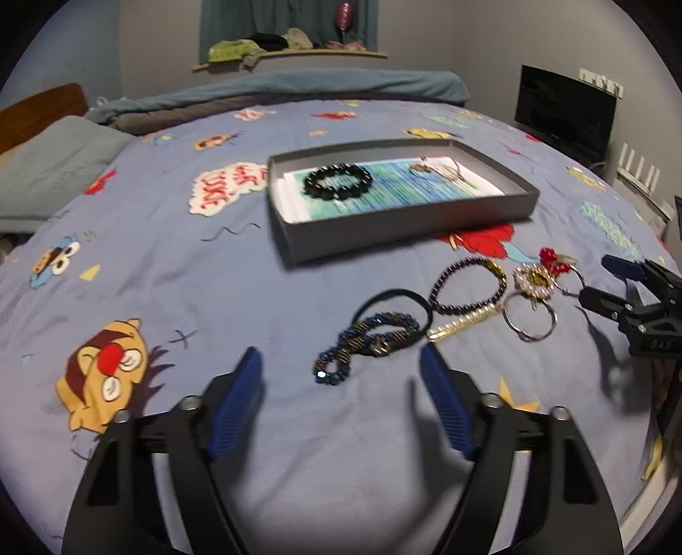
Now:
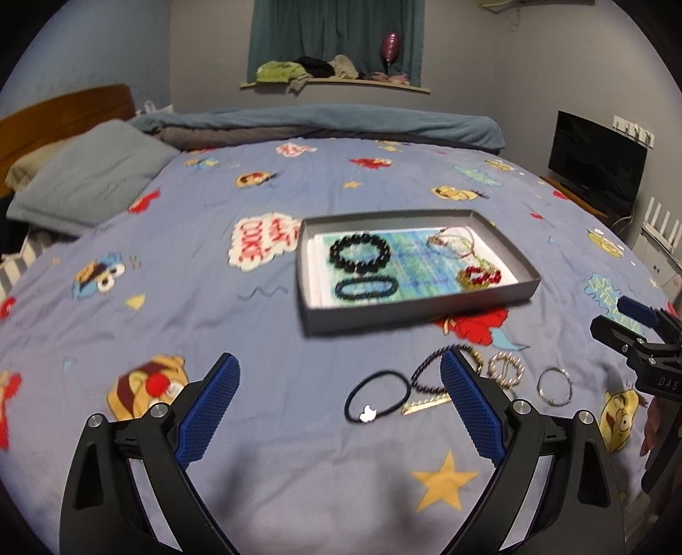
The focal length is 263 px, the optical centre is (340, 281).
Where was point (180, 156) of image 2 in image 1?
[135, 140]
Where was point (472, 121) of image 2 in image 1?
[434, 76]
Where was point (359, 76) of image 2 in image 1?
[313, 46]
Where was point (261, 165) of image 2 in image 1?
[220, 130]
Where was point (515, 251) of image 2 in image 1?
[505, 171]
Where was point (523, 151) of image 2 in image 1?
[487, 106]
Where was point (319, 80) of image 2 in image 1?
[273, 53]
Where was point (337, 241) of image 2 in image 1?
[311, 174]
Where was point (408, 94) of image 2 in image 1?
[365, 59]
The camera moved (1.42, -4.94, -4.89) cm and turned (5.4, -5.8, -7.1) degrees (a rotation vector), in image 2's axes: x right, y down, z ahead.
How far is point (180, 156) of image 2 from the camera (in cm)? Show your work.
Match in image 1: (135, 140)
Lens distortion: too large to triangulate
Depth by eye ≈ 82.1 cm
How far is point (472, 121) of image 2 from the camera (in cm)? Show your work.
Match in image 1: (434, 76)
Lens distortion: too large to triangulate
Depth by eye ≈ 99.9 cm
